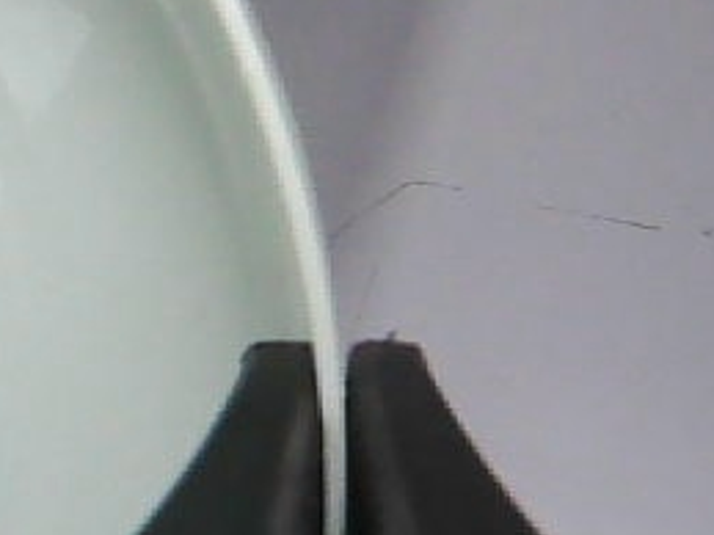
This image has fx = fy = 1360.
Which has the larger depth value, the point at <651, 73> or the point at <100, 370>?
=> point at <651, 73>
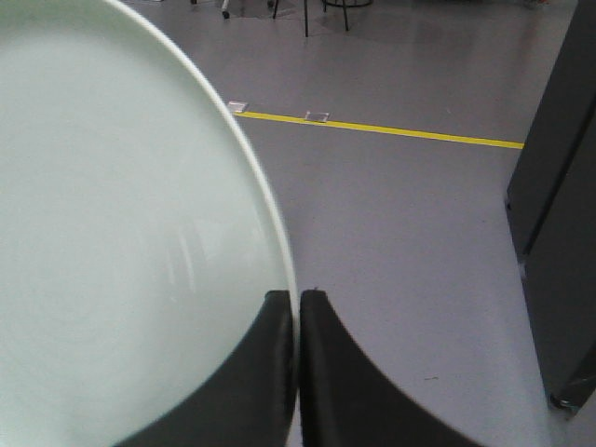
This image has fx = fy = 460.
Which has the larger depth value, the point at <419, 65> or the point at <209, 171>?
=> point at <419, 65>
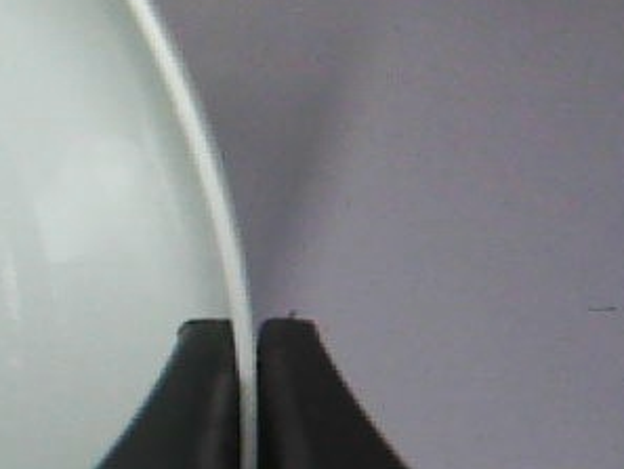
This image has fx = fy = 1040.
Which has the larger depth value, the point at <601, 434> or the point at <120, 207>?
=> point at <601, 434>
